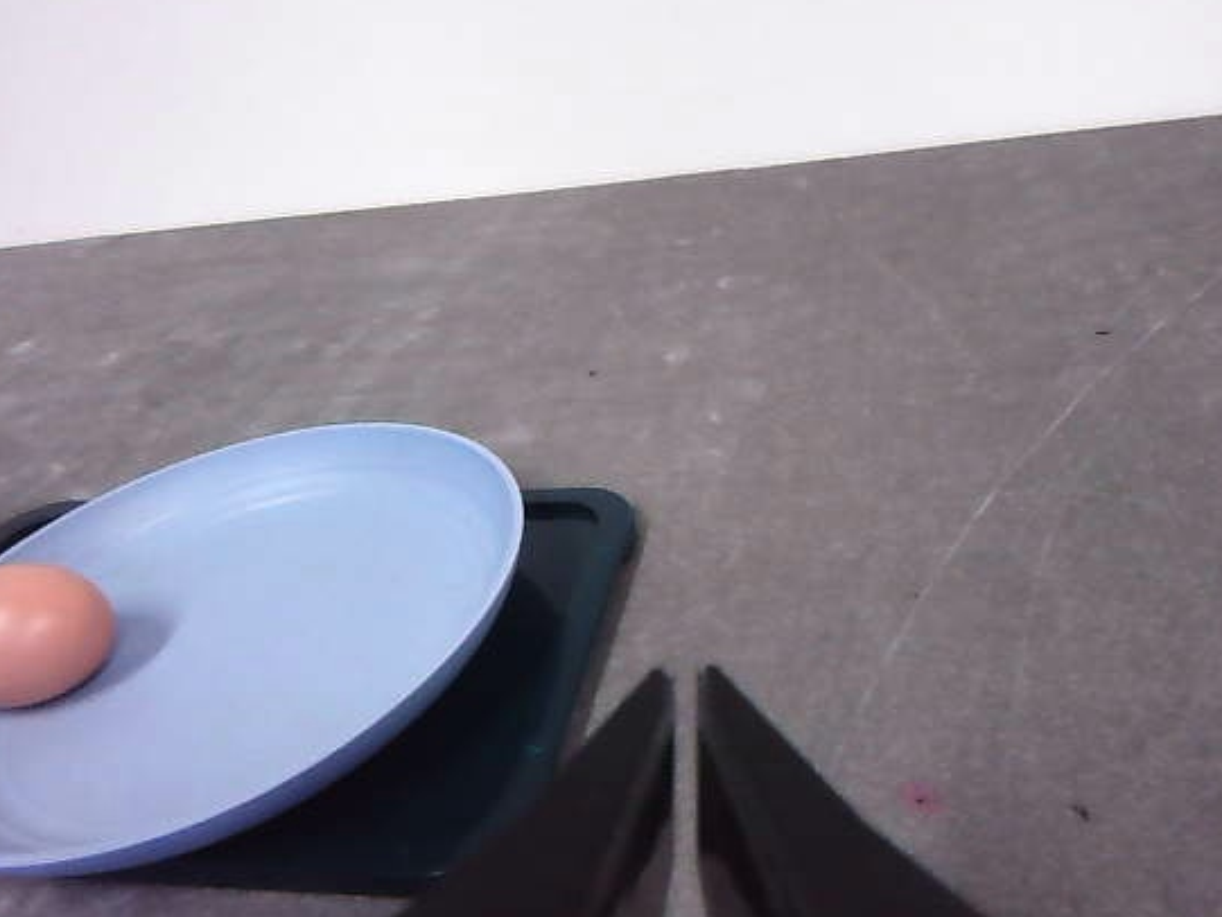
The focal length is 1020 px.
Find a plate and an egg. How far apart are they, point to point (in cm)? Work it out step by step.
Plate: at (303, 581), depth: about 35.3 cm
Egg: at (25, 631), depth: about 30.4 cm
Offset across the image: about 6.4 cm
Depth offset = 35.3 - 30.4 = 4.9 cm
Distance = sqrt(offset across the image^2 + depth offset^2) = sqrt(6.4^2 + 4.9^2) = 8.1 cm
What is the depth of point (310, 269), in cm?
65.1
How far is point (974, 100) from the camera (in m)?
0.653
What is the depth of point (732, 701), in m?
0.113
